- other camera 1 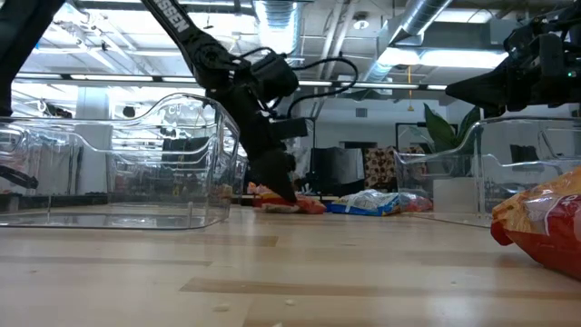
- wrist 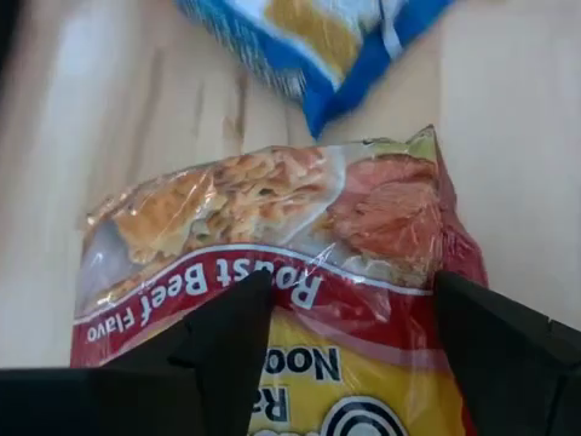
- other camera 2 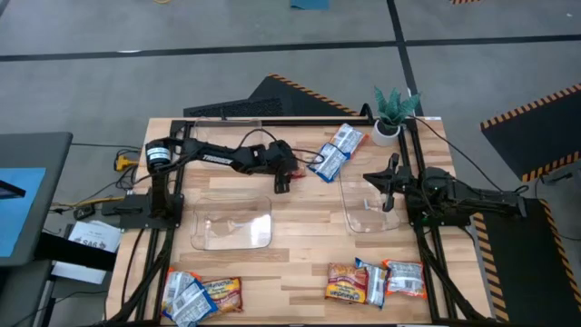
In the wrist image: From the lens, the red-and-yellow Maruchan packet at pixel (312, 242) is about 4 inches away.
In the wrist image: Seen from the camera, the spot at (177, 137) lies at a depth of 7 inches.
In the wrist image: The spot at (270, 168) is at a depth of 5 inches.
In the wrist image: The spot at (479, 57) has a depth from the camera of 5 inches.
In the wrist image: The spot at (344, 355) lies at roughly 4 inches from the camera.
